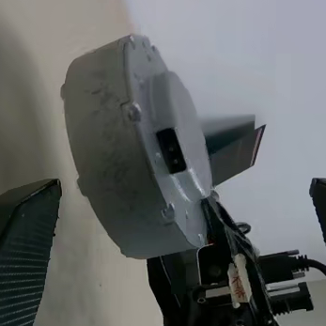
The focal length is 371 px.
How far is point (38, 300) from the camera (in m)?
0.087
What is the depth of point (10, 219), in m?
0.072
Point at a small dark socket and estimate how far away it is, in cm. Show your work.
Location: (174, 152)
Edge pixels: (164, 130), (178, 171)
Size in the image = √((178 - 164)² + (171 - 130)²) = 43 px
Actual size ≈ 1.3 cm
Depth = focal length · actual size / size in the image = 371 · 1.3 / 43 = 11.2 cm
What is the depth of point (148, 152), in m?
0.098
